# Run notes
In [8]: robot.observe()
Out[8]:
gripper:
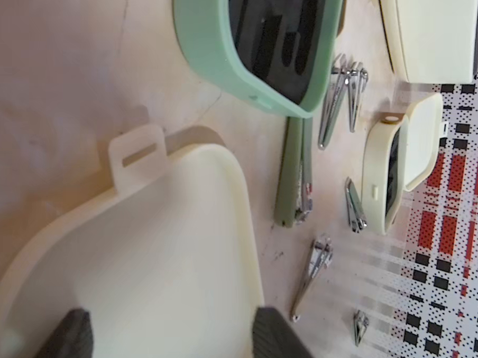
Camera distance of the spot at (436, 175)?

83.9 cm

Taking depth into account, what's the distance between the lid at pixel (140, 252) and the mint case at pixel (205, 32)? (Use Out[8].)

7.1 cm

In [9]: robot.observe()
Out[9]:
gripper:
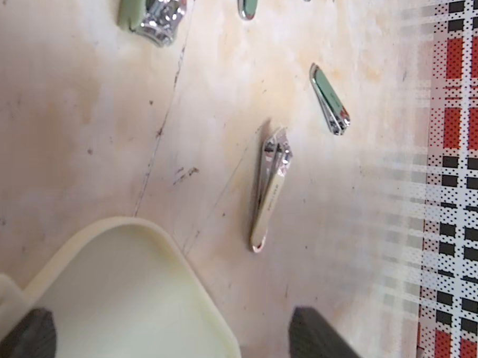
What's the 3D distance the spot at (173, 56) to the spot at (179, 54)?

0.3 cm

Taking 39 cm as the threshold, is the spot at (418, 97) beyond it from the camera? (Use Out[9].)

yep

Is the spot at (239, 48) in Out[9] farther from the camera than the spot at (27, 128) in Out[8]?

yep

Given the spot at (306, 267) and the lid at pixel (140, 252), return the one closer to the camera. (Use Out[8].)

the lid at pixel (140, 252)

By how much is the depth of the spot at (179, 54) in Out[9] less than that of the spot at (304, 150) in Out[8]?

7.9 cm

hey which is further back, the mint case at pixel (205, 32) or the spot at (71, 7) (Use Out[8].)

the mint case at pixel (205, 32)

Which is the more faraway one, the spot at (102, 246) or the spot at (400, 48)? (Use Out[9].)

the spot at (400, 48)

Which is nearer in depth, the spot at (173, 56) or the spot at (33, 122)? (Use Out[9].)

the spot at (33, 122)

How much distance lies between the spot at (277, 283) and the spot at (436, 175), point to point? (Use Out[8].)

71.5 cm

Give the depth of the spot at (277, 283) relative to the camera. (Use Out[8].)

23.4 cm

